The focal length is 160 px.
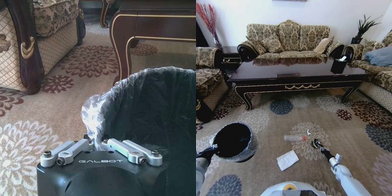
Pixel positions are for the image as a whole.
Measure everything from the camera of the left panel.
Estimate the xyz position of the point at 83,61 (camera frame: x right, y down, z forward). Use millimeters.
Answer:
(-115, -291, 1296)

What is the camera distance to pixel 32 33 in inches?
32.20

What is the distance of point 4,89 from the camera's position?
98.9 cm

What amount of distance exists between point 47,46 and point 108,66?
462 mm

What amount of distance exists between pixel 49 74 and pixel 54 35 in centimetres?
26.8

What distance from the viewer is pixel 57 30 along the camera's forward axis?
3.552 feet

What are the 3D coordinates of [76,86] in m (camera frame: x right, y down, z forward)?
(-0.137, -0.071, 1.017)

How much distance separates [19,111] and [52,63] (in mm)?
435

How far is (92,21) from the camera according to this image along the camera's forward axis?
232.0cm

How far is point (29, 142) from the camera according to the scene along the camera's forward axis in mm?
676

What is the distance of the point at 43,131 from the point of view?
0.725 m

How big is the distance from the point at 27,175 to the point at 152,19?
2.655ft

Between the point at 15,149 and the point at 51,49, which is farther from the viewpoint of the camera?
the point at 51,49

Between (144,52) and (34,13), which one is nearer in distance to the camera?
(34,13)

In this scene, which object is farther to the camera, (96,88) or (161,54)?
(161,54)

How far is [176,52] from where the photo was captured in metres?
1.417

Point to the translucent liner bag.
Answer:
[92,114]

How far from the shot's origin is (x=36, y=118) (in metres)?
0.795
